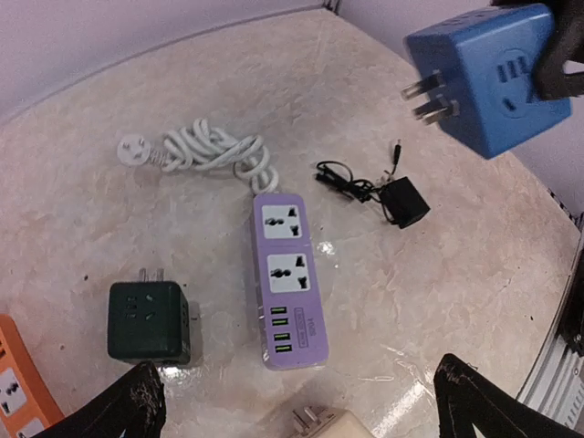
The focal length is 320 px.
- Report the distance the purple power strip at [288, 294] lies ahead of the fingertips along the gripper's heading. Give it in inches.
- 5.7 in
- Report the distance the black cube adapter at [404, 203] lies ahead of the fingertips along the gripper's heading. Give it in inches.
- 9.8 in
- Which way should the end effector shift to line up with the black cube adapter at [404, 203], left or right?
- right
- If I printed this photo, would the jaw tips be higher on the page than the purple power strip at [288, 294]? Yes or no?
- no
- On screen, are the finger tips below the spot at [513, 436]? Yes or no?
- no
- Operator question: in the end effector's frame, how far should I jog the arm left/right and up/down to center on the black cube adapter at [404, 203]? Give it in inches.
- 4.8 in right / 1.8 in down
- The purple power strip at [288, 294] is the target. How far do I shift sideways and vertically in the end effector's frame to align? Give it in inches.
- 0.2 in left / 3.2 in down
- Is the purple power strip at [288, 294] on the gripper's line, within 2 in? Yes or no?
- no
